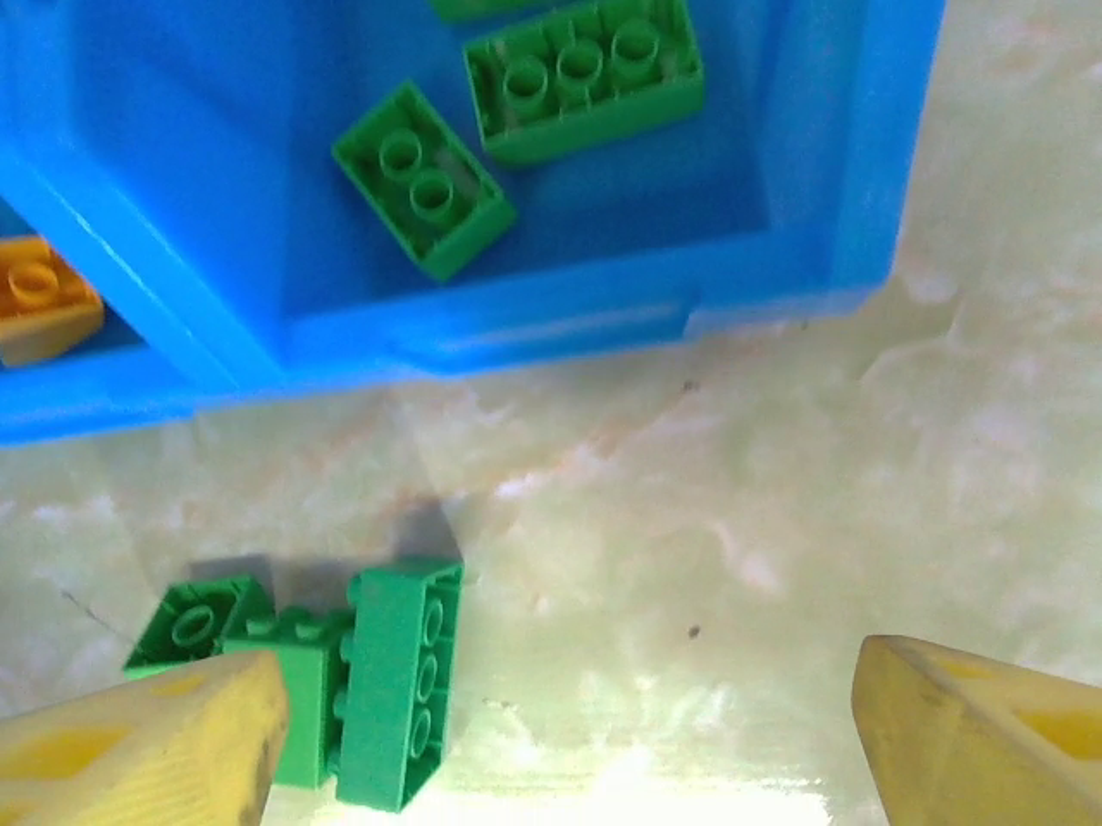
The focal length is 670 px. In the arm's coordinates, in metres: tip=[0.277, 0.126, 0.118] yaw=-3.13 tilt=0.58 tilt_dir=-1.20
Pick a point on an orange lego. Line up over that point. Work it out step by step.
Orange lego: at (52, 308)
Where the gripper would land: (650, 572)
Offset right in the picture ≈ -0.199 m
Offset up in the picture ≈ 0.091 m
Picture right, in the arm's axes = (cos(yaw), sin(yaw)) = (cos(-3.13), sin(-3.13)) = (-1.000, -0.012)
Picture up, in the arm's axes = (-sin(yaw), cos(yaw)) = (0.012, -1.000)
Move = offset right × picture right + offset up × picture up = -0.199 × (-1.000, -0.012) + 0.091 × (0.012, -1.000) = (0.200, -0.089) m
Target = tip + move = (0.277, 0.126) + (0.200, -0.089) = (0.477, 0.037) m
Length of the move = √(0.200² + (-0.089)²) = 0.219 m
Lined up before the move (within 0.02 m)? 0.219 ≥ 0.02, so no
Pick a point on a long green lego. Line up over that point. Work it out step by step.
Long green lego: at (190, 627)
Where the gripper would land: (650, 572)
Offset right in the picture ≈ -0.142 m
Offset up in the picture ≈ -0.015 m
Picture right, in the arm's axes = (cos(yaw), sin(yaw)) = (cos(-3.13), sin(-3.13)) = (-1.000, -0.012)
Picture up, in the arm's axes = (-sin(yaw), cos(yaw)) = (0.012, -1.000)
Move = offset right × picture right + offset up × picture up = -0.142 × (-1.000, -0.012) + (-0.015) × (0.012, -1.000) = (0.142, 0.017) m
Target = tip + move = (0.277, 0.126) + (0.142, 0.017) = (0.419, 0.143) m
Length of the move = √(0.142² + 0.017²) = 0.143 m
Lined up before the move (within 0.02 m)? 0.143 ≥ 0.02, so no
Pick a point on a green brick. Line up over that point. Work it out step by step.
Green brick: at (400, 649)
Where the gripper would land: (650, 572)
Offset right in the picture ≈ -0.064 m
Offset up in the picture ≈ -0.016 m
Picture right, in the arm's axes = (cos(yaw), sin(yaw)) = (cos(-3.13), sin(-3.13)) = (-1.000, -0.012)
Picture up, in the arm's axes = (-sin(yaw), cos(yaw)) = (0.012, -1.000)
Move = offset right × picture right + offset up × picture up = -0.064 × (-1.000, -0.012) + (-0.016) × (0.012, -1.000) = (0.064, 0.017) m
Target = tip + move = (0.277, 0.126) + (0.064, 0.017) = (0.341, 0.143) m
Length of the move = √(0.064² + 0.017²) = 0.066 m
Lined up before the move (within 0.02 m)? 0.066 ≥ 0.02, so no
